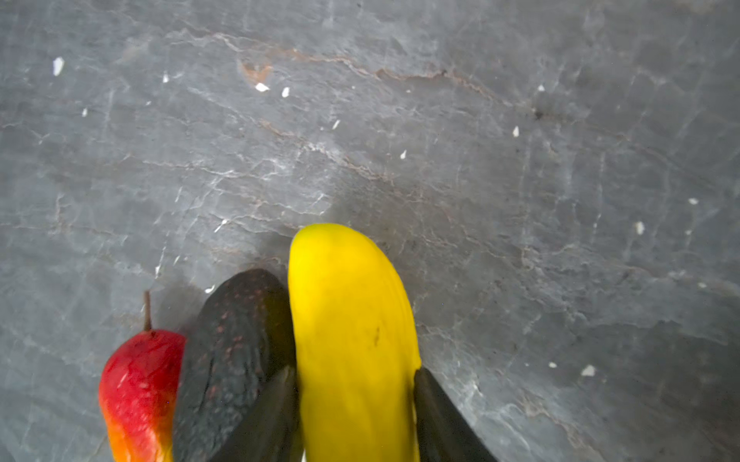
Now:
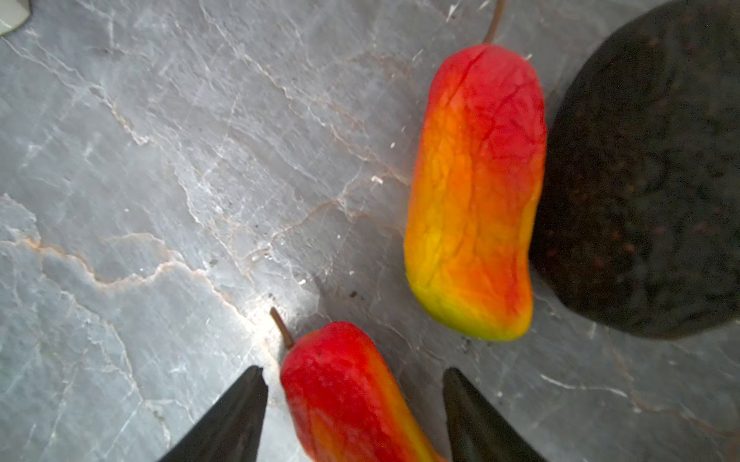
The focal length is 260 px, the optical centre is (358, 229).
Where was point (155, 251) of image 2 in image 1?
out of view
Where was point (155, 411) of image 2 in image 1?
out of view
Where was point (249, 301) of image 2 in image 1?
out of view
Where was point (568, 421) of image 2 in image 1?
out of view
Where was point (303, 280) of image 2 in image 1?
out of view
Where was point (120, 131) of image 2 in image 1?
out of view
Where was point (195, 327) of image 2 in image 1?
out of view
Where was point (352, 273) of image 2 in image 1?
out of view
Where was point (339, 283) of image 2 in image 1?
out of view
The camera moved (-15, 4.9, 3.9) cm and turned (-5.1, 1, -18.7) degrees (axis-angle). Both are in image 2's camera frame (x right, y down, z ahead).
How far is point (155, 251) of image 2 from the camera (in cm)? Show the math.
In image 1: out of view, so can't triangulate
Depth by eye ≈ 11.5 cm
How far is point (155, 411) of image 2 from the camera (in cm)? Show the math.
In image 1: out of view, so can't triangulate
Depth by eye ≈ 11.6 cm
